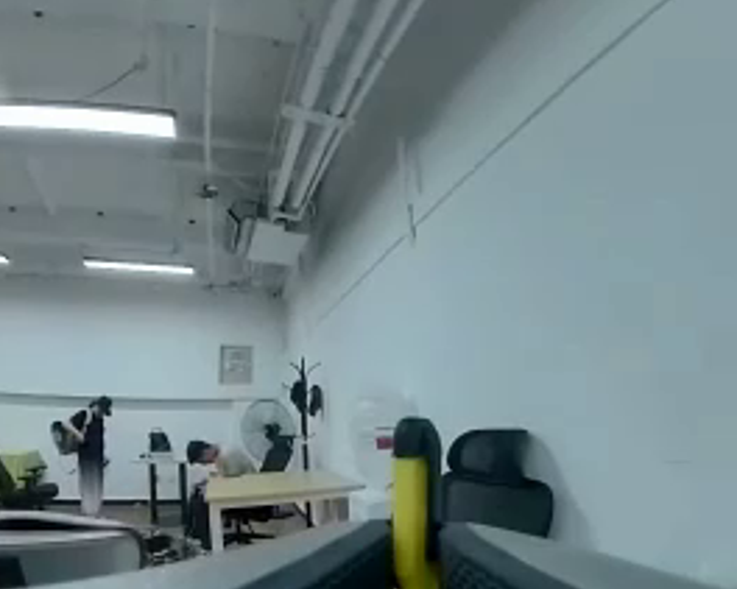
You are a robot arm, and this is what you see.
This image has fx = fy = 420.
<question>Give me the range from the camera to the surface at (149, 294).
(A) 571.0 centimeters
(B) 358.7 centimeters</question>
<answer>A</answer>
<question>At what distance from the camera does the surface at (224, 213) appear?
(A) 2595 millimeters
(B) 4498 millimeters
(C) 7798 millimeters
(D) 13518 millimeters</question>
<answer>B</answer>
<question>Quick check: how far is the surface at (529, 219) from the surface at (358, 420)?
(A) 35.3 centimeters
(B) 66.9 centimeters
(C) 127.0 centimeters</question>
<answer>C</answer>
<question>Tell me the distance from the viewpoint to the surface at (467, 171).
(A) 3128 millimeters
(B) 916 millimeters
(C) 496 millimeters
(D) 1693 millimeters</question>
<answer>D</answer>
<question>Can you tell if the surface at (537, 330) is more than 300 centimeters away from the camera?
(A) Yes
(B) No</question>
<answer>B</answer>
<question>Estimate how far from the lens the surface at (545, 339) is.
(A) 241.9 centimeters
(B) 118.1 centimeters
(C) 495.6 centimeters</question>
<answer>B</answer>
